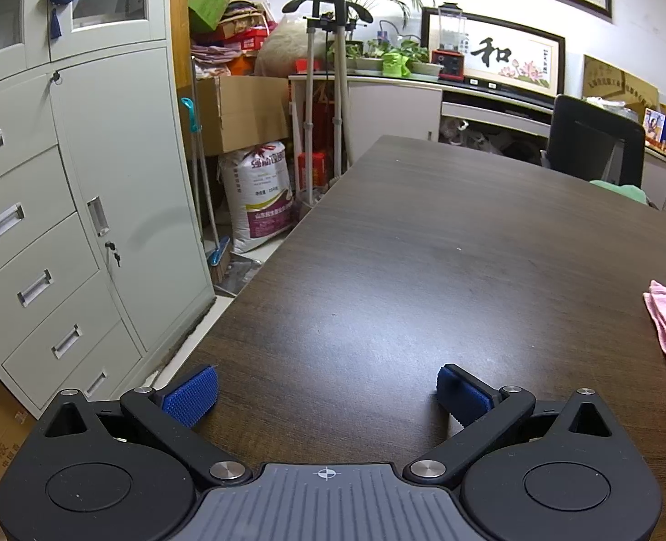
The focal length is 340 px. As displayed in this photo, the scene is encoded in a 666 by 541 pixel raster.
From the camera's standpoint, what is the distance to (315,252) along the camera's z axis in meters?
0.246

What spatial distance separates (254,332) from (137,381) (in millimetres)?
1023

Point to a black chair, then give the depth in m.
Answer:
(594, 141), 0.965 m

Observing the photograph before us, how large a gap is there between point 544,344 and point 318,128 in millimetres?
1617

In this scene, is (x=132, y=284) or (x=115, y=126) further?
(x=132, y=284)

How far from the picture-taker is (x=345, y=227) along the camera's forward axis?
10.92 inches

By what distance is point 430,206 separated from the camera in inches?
12.39

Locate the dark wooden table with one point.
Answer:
(412,264)

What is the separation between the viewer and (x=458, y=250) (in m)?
0.251

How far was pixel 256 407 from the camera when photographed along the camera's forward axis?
142mm

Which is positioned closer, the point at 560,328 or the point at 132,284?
the point at 560,328

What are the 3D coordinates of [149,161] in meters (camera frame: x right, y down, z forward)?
(-0.538, -0.329, 0.856)

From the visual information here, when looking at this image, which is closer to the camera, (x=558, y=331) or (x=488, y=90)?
(x=558, y=331)

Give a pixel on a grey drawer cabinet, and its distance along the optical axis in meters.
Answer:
[48,236], 0.591 meters

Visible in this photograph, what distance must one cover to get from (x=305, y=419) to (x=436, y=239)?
0.181 metres

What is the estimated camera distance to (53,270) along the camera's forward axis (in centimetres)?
61.4

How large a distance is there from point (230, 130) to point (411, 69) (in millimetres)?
879

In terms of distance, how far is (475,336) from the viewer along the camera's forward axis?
178 mm

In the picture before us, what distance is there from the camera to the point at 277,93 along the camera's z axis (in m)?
1.487

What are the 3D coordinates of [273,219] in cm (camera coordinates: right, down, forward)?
(-28.6, -24.7, 160.8)
